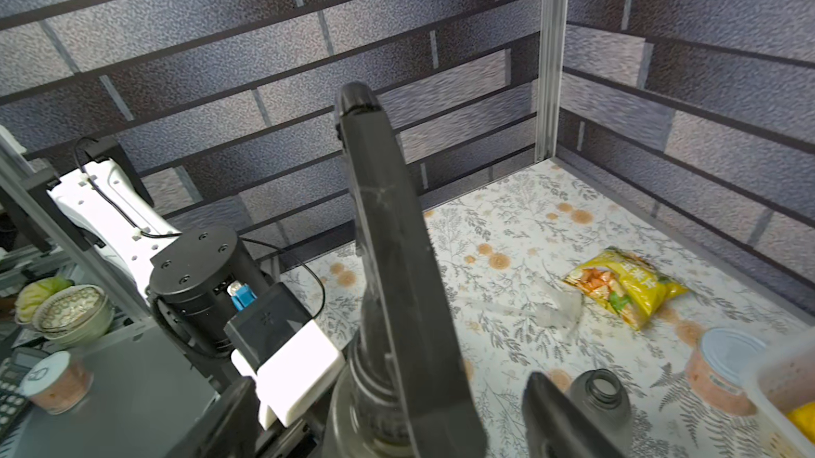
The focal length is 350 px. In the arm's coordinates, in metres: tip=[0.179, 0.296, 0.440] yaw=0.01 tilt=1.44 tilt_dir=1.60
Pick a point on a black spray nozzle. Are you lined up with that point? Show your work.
Black spray nozzle: pixel (387, 231)
Going straight down, the gripper lands at: (389, 394)
Offset right in the picture ≈ 0.007 m
Offset up in the picture ≈ 0.010 m
Picture right, in the arm's axes = (cos(yaw), sin(yaw)) = (cos(0.01), sin(0.01)) = (1.000, 0.010)
Picture up, in the arm's axes = (-sin(yaw), cos(yaw)) = (-0.010, 1.000)
Move = offset right × picture right + offset up × picture up = 0.007 × (1.000, 0.010) + 0.010 × (-0.010, 1.000) = (0.007, 0.010) m
New position = tip + move = (0.179, 0.296) + (0.007, 0.010) = (0.186, 0.306) m
Distance to move = √(0.007² + 0.010²) = 0.012 m
Lined up (within 0.02 m)? 0.012 < 0.02, so yes
